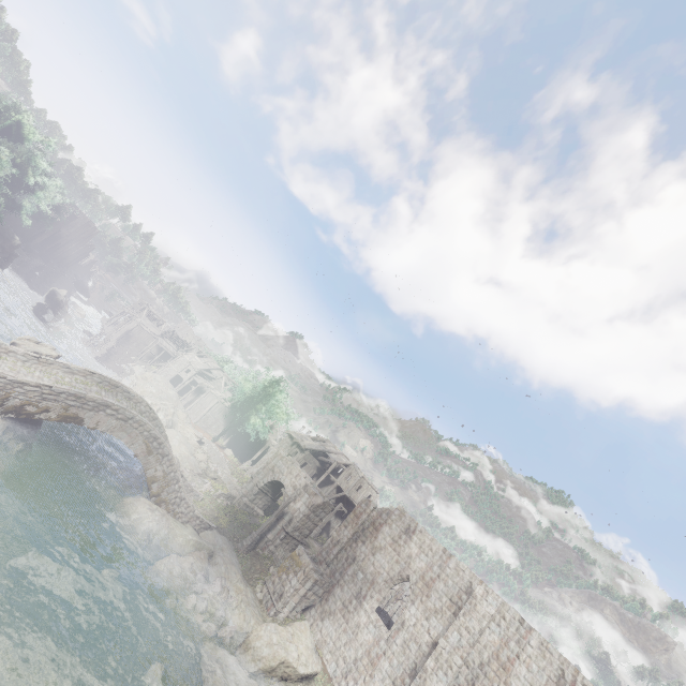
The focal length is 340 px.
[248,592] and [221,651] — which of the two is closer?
[221,651]

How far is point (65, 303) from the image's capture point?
51406 millimetres

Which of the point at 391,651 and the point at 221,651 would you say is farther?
the point at 391,651

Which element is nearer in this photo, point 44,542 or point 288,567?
point 44,542

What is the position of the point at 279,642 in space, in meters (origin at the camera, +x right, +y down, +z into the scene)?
(-3.27, 15.38, 17.61)

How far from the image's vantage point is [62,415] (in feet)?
58.7

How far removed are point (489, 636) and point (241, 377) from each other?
42539 mm

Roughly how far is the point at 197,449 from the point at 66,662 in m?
27.1

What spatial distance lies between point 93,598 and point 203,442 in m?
29.0

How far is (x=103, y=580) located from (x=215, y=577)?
24.9ft

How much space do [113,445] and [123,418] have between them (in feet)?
35.0

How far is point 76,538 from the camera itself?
16.5 m

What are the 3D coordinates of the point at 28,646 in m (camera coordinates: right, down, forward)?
(-10.28, 9.93, 11.20)

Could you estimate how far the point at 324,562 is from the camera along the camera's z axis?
964 inches

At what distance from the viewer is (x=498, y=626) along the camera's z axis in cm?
1775

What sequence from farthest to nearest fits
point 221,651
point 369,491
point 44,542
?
point 369,491 → point 221,651 → point 44,542

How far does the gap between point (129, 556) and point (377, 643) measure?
1469cm

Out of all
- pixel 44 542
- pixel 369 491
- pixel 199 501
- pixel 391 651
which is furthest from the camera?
pixel 369 491

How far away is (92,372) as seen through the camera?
70.1 ft

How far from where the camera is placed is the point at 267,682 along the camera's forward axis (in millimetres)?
16828

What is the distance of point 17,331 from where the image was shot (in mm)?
31266

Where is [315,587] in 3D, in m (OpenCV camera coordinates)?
(-1.80, 16.17, 22.64)

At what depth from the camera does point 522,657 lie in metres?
16.5
